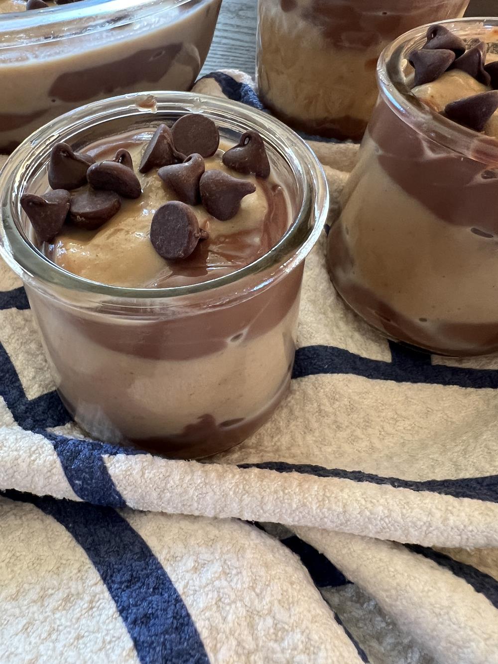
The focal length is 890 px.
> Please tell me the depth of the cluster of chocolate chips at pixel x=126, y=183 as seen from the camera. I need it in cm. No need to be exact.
20 centimetres
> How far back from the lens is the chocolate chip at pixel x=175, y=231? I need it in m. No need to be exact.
0.19 metres
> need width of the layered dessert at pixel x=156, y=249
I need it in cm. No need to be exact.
6 centimetres
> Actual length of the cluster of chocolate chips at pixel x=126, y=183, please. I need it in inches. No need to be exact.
2 inches
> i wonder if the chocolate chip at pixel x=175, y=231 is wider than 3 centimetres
no
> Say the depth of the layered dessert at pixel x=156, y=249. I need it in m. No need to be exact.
0.19 metres
